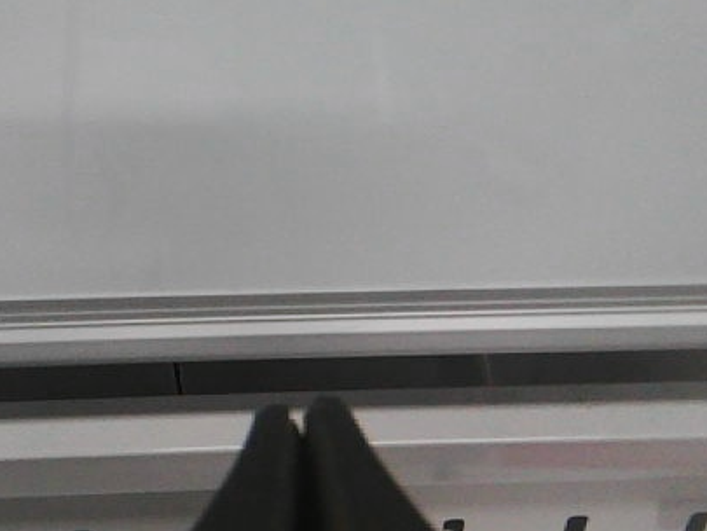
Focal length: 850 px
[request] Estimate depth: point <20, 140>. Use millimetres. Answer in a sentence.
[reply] Relative to the camera, point <20, 140> sits at a depth of 222 mm.
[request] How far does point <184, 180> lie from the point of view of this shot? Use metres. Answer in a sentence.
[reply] Seen from the camera, point <184, 180> lies at a depth of 0.234 m.
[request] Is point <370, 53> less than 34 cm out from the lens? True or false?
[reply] true
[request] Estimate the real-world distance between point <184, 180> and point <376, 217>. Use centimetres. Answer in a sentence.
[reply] distance from point <184, 180> to point <376, 217> is roughly 5.6 cm
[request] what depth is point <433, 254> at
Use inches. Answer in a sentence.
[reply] The distance from the camera to point <433, 254> is 10.0 in.
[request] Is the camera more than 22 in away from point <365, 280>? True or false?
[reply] false
